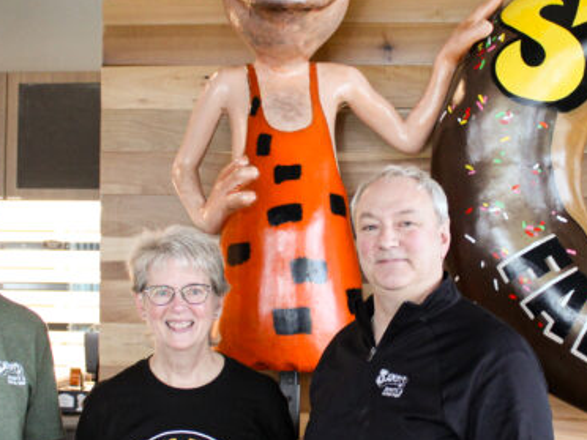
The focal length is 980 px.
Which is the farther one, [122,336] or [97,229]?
[97,229]

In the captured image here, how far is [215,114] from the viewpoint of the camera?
2025mm

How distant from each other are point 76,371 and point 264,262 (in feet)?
10.1

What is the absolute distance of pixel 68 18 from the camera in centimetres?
572

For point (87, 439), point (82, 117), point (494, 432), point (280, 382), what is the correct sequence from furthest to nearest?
point (82, 117)
point (280, 382)
point (87, 439)
point (494, 432)

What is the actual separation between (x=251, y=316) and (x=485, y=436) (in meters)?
0.76

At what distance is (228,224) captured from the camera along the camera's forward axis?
194cm

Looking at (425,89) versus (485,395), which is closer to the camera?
(485,395)

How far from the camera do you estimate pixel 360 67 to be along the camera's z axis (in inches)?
87.2

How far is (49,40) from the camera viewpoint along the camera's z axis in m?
5.71

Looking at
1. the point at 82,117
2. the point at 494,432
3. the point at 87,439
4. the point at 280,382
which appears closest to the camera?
the point at 494,432

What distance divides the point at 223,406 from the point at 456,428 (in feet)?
1.16

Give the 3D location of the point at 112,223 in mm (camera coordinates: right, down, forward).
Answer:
(-413, 7, 2256)

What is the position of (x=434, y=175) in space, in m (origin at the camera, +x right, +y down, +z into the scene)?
(0.27, -0.09, 1.89)

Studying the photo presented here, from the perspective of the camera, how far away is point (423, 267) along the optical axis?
4.24ft

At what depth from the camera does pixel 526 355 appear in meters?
1.22

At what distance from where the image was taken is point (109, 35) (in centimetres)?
229

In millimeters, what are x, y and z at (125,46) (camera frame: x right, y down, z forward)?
(-389, -403, 2284)

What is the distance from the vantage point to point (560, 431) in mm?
2129

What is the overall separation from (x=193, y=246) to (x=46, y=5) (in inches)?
185

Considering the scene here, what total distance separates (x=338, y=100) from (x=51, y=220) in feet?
11.7

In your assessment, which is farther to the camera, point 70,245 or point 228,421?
point 70,245

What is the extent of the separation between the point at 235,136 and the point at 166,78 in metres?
0.36
